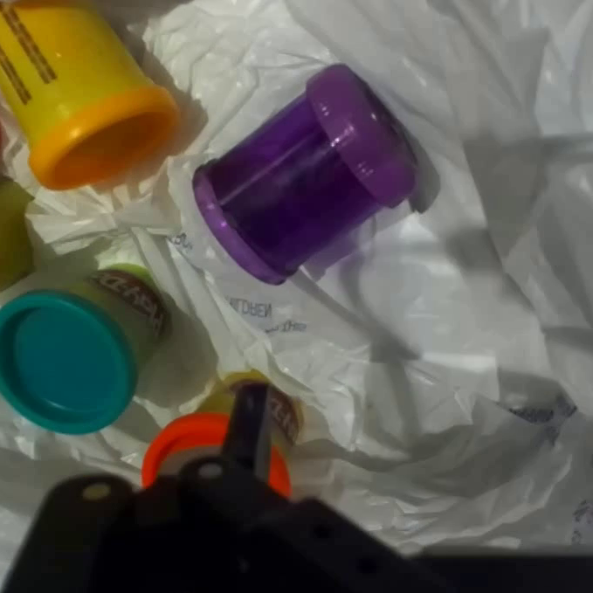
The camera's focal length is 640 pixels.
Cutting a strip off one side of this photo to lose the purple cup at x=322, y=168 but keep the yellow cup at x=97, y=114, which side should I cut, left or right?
Right
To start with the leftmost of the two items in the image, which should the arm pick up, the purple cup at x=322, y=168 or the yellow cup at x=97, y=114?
The yellow cup
